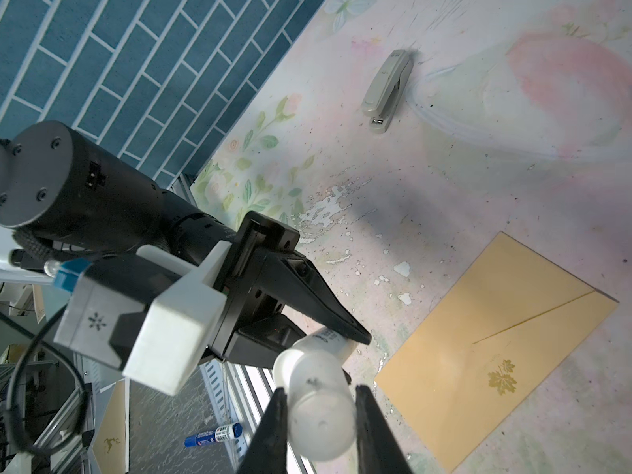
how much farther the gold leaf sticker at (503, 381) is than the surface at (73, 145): 13 cm
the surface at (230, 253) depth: 17 cm
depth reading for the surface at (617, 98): 28 cm
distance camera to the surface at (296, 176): 48 cm
